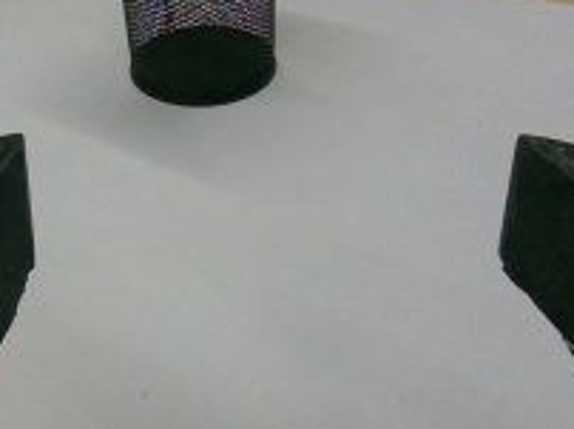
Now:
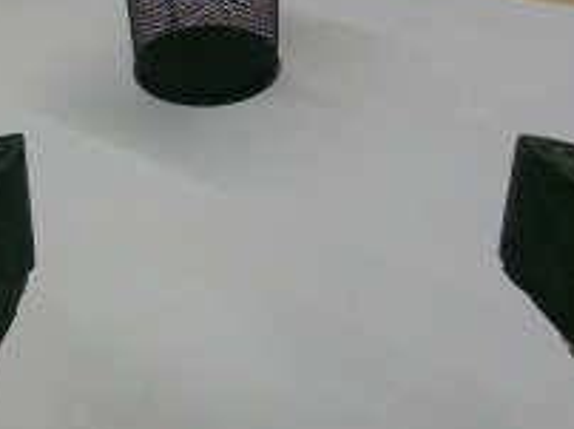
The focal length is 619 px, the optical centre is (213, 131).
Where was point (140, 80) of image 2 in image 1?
[137, 81]
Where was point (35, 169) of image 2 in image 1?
[34, 169]
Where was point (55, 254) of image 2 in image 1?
[53, 254]
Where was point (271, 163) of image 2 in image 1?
[267, 162]
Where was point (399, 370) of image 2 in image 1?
[395, 368]
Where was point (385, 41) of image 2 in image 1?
[381, 40]
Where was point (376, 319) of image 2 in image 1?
[372, 317]
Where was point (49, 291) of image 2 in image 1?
[47, 291]
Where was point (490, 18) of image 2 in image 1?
[485, 17]
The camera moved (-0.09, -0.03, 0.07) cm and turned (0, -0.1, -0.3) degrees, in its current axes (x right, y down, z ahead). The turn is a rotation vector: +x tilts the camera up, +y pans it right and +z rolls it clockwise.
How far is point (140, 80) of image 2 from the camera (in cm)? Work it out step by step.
In image 1: (137, 81)
Lens distortion: small
Without the rotation = (137, 81) rotated by (0, 0.1, 0.3) degrees = (138, 81)
Disparity in x = 138 - 140 = -2 px, too small to triangulate
Depth by eye ≈ 34.0 cm
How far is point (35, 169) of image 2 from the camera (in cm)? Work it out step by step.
In image 1: (34, 169)
Lens distortion: small
Without the rotation = (34, 169) rotated by (0, 0.1, 0.3) degrees = (35, 168)
Disparity in y = 168 - 169 = -1 px, too small to triangulate
Depth by eye ≈ 28.8 cm
